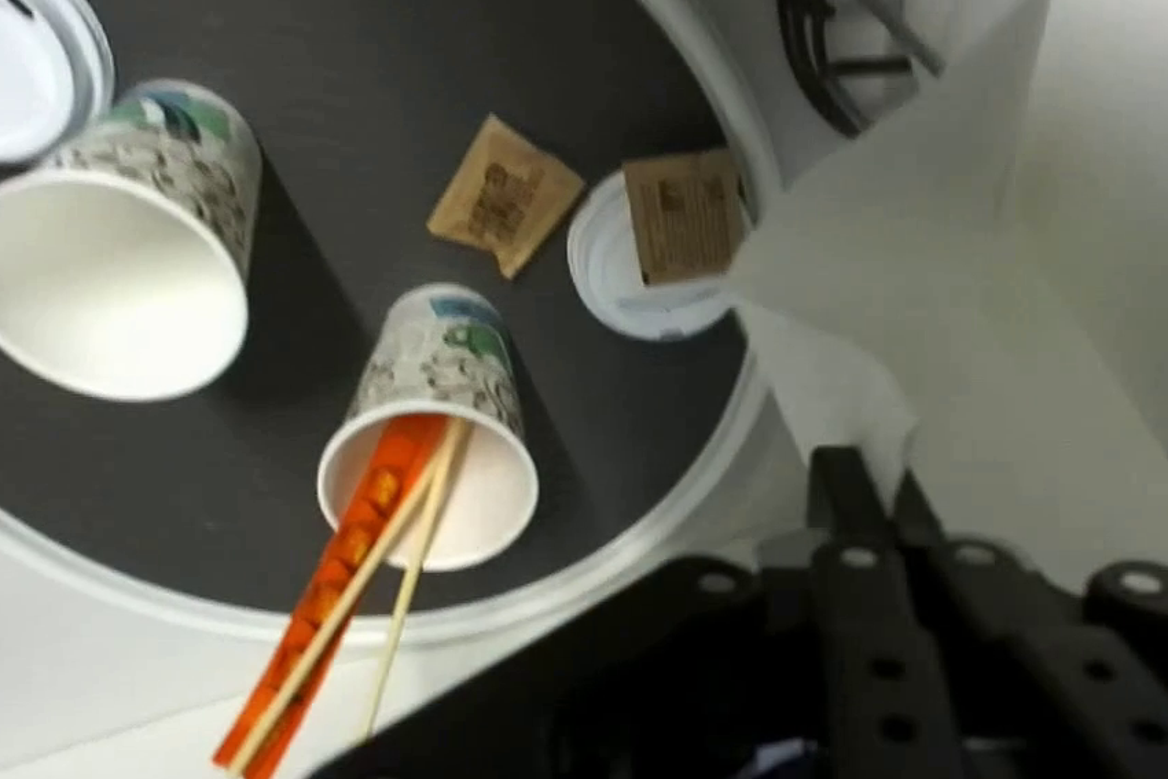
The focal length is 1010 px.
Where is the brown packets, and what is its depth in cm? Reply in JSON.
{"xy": [506, 197], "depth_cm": 45.8}
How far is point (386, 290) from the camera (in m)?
0.485
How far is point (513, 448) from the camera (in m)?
0.436
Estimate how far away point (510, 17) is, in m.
0.418
